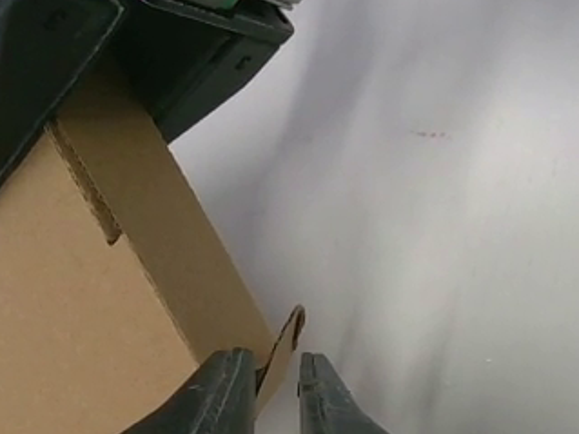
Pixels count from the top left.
The depth of pixel (58, 414) is 176 millimetres.
The distance from the camera to pixel (289, 118) is 293 millimetres.
In this image, the depth of pixel (534, 227) is roughly 220 millimetres.
The camera is separated from pixel (93, 335) by 171 millimetres.
The scene depth at pixel (539, 394) is 193 millimetres.
Measured from the camera, pixel (62, 302) is 174 millimetres away.
